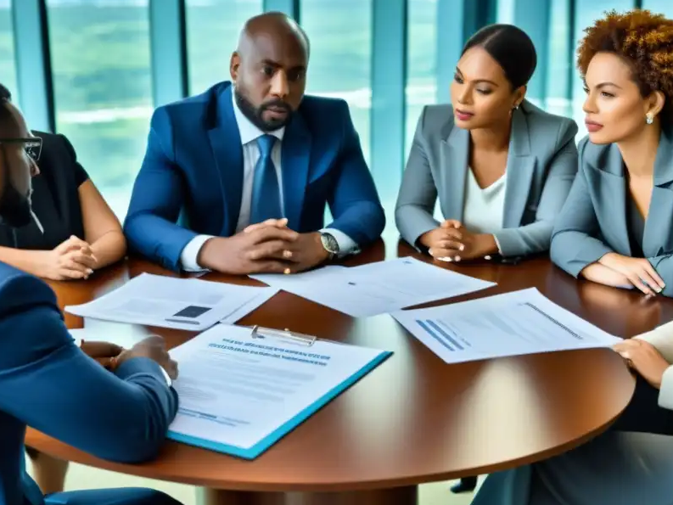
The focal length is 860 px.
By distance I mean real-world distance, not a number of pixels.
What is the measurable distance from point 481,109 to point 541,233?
0.43m

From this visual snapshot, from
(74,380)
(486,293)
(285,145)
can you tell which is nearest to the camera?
(74,380)

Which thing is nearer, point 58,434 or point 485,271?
point 58,434

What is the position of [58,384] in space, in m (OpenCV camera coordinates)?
(-0.38, 0.18, 1.20)

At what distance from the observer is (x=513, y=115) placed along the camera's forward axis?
8.98 feet

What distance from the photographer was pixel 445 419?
4.64 feet

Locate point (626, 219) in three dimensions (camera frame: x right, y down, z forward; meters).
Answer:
(0.79, -0.09, 2.31)

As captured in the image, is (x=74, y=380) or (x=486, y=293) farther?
(x=486, y=293)

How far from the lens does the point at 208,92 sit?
2.74m

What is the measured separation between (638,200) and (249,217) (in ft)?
3.86

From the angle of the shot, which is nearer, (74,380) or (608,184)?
(74,380)

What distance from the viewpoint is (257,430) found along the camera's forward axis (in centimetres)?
135

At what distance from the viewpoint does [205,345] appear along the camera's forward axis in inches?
66.8

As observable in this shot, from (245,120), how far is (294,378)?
133cm

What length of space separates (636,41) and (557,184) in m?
0.55

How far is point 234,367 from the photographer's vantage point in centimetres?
158

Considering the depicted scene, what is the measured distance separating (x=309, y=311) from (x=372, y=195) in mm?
901

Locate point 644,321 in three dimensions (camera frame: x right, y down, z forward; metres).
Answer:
(0.70, 0.16, 1.92)

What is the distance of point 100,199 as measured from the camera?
8.34 feet

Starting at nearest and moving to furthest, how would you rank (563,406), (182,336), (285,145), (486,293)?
(563,406) < (182,336) < (486,293) < (285,145)

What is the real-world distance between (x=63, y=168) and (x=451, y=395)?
1459 mm

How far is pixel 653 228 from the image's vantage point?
7.38ft

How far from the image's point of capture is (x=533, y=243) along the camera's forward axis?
8.08 feet
